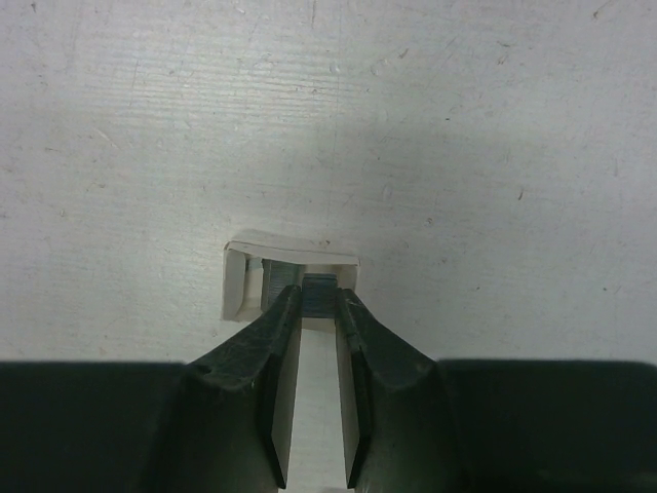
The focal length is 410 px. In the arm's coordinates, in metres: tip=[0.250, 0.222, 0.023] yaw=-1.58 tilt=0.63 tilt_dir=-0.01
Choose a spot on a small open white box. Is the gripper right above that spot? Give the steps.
Small open white box: pixel (294, 253)
Spot straight below the gripper: (318, 294)
Error right in the image ≈ -0.010 m
Error up in the image ≈ 0.012 m
Image right, in the arm's axes = (cos(yaw), sin(yaw)) = (cos(-1.58), sin(-1.58)) = (-0.009, -1.000)
Image up, in the arm's axes = (-sin(yaw), cos(yaw)) = (1.000, -0.009)
Move = error right * image right + error up * image up = -0.010 * (-0.009, -1.000) + 0.012 * (1.000, -0.009) = (0.012, 0.010) m
Target = tip + move = (0.250, 0.222) + (0.012, 0.010) = (0.262, 0.232) m
Distance to move = sqrt(0.012^2 + 0.010^2) = 0.016 m
Lined up (within 0.02 m)? 0.016 < 0.02, so yes
